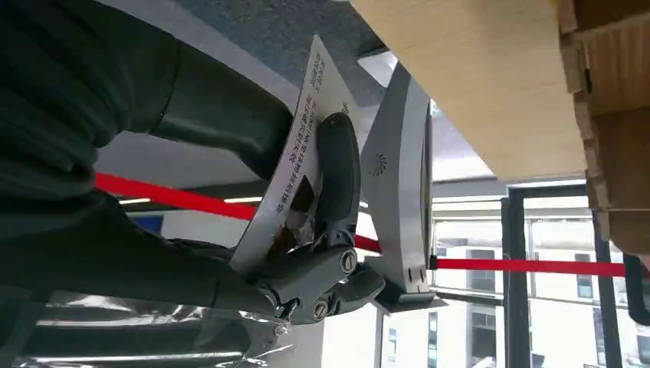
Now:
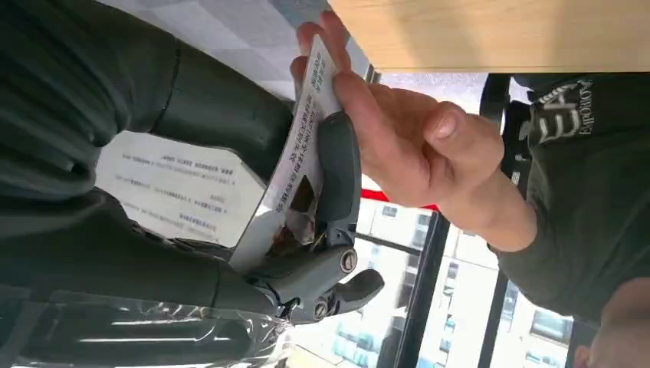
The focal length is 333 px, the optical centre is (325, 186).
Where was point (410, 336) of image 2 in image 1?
out of view
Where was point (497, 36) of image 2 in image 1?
out of view
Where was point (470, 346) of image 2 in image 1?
out of view
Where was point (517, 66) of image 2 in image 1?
out of view
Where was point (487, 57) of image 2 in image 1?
out of view
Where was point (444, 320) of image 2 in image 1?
out of view
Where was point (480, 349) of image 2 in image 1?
out of view
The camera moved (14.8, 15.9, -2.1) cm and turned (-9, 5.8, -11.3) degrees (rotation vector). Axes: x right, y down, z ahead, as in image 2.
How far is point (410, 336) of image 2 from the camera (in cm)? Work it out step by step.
Match in image 1: out of view, so can't triangulate
Depth: about 301.8 cm
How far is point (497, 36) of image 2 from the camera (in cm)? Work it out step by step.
Match in image 1: out of view, so can't triangulate
Depth: about 41.6 cm
